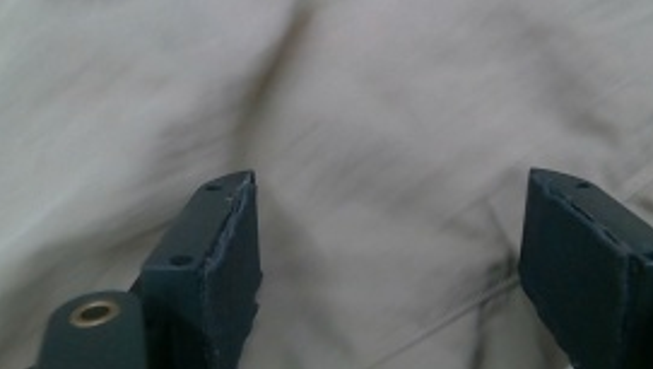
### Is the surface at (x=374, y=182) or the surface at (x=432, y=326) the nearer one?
surface at (x=432, y=326)

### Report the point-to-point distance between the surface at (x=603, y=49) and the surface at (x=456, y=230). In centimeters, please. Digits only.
7.7

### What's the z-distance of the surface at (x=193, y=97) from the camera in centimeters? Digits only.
15.6

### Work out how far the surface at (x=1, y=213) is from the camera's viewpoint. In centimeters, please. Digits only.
14.2

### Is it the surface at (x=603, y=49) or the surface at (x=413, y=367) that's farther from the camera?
surface at (x=603, y=49)

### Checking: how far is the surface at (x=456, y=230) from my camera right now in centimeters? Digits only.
14.3

